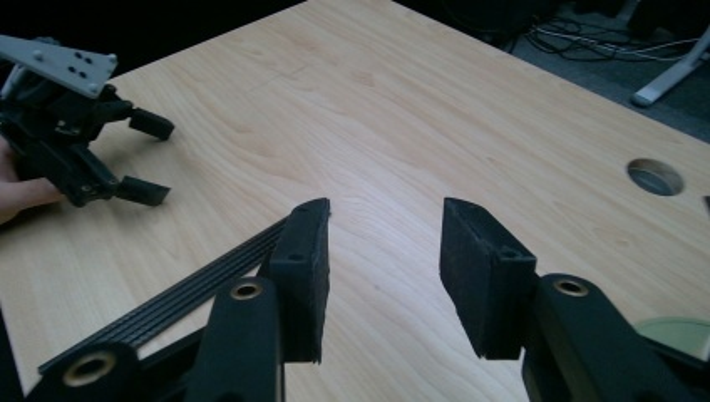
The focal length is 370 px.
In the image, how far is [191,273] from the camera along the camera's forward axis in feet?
0.987

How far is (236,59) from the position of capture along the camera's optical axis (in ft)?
1.640

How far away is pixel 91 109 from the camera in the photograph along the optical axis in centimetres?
29.7

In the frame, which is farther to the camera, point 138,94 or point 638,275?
point 138,94

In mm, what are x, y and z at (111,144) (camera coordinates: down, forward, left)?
(-62, 401, 269)

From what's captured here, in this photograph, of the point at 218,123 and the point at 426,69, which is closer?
the point at 218,123

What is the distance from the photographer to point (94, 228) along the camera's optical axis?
1.083 feet

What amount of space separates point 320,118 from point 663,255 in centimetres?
34.8

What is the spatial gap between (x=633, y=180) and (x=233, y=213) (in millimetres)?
395

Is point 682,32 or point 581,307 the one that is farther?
point 682,32

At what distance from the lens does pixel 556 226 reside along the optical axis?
32.1 centimetres

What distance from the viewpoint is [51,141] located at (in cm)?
28.8

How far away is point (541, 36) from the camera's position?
1.715 m

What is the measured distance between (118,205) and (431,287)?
11.83 inches

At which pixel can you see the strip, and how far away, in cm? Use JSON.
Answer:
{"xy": [193, 290], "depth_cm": 28.8}

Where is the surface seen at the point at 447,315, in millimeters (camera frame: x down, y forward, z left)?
(87, 274, -71)

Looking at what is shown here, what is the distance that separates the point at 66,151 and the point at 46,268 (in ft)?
0.335

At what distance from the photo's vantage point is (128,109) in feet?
1.203
